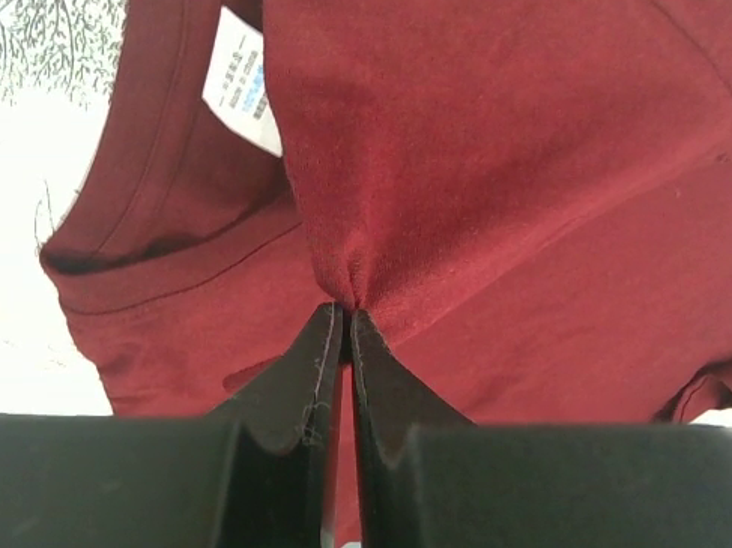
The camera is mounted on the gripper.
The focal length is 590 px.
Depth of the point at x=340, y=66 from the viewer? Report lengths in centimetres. 18.9
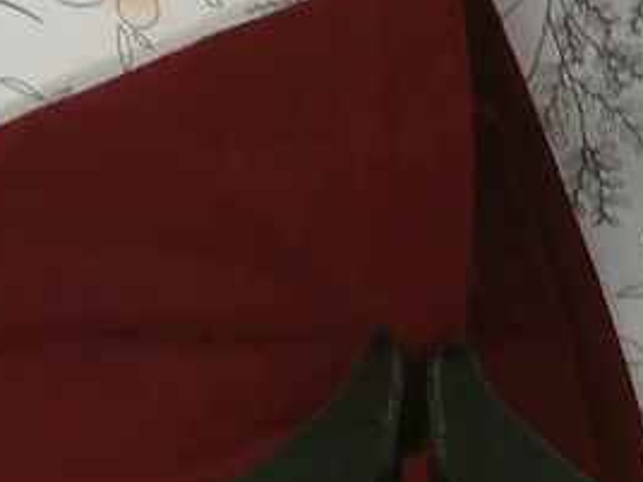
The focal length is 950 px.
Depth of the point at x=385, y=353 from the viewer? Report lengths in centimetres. 12.6
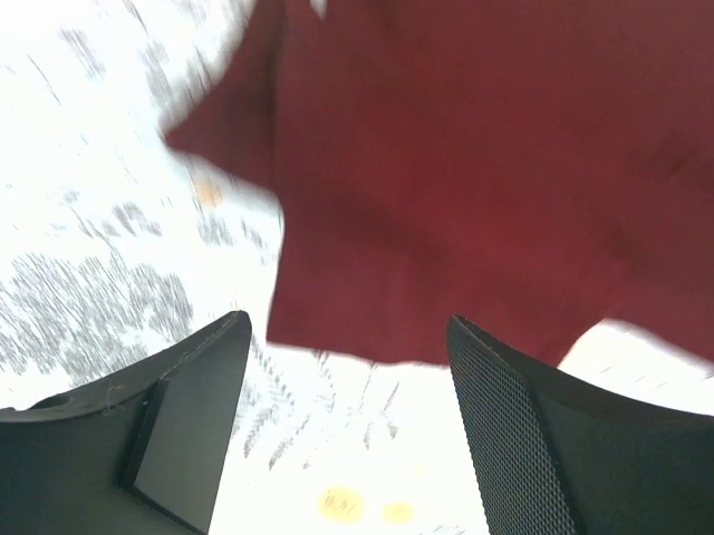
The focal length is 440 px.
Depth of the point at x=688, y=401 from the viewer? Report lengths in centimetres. 28.9
